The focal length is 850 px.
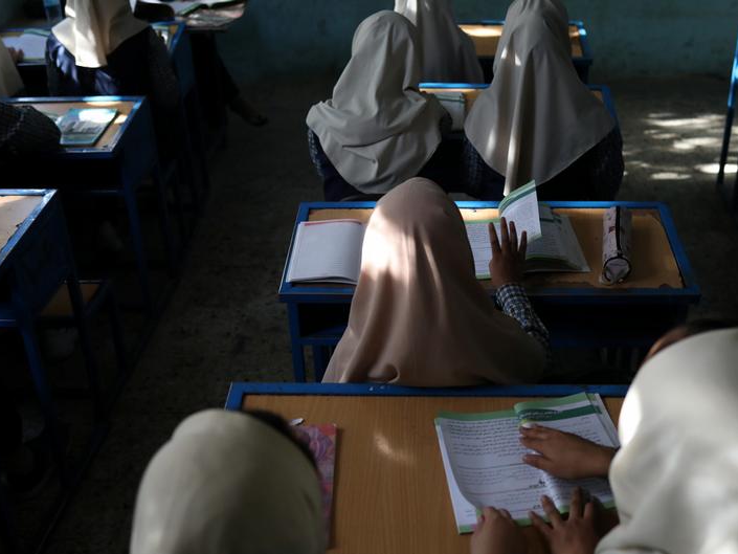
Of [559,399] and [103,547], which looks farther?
[103,547]

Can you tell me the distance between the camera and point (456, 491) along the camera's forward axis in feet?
5.40

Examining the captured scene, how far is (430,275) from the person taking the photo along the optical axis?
1.78 m

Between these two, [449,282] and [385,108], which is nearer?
[449,282]

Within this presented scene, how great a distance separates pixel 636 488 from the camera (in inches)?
46.5

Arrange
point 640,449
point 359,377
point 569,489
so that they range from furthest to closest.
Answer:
point 359,377 → point 569,489 → point 640,449

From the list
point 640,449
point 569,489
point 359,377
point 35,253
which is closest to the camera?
point 640,449

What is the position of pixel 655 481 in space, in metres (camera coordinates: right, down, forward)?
(0.39, 0.28, 1.14)

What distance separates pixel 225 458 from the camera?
96 centimetres

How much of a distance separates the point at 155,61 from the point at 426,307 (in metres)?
2.51

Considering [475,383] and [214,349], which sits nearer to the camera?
[475,383]

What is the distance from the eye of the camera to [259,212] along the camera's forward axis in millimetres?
4523

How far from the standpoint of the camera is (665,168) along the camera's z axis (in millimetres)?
4793

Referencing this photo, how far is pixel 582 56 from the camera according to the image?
4044 millimetres

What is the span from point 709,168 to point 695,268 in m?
1.16

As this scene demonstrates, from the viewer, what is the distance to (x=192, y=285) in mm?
3933

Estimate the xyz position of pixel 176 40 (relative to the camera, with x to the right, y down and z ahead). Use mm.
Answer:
(-942, -1160, 4242)

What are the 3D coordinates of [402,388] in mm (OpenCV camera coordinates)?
(76, 249, 1915)

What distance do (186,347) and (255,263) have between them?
0.69m

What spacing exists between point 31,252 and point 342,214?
927 millimetres

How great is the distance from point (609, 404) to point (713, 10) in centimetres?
498

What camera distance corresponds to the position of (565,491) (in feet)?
5.34

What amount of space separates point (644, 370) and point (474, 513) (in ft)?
1.72
